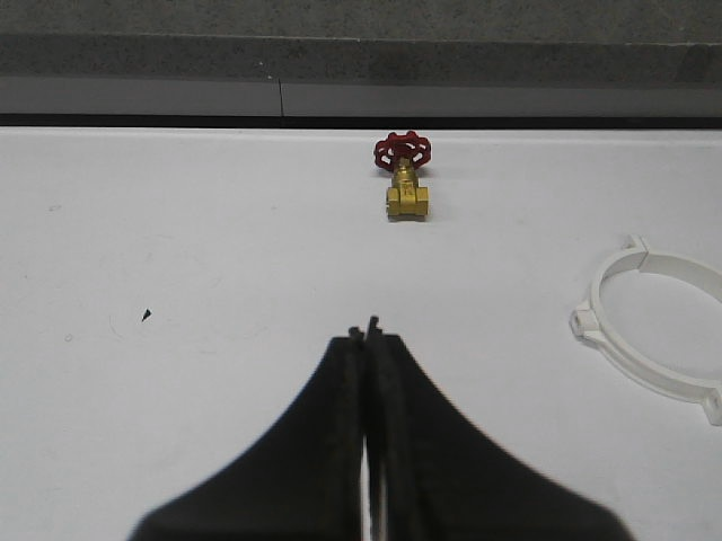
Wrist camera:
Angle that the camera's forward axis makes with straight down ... 41 degrees
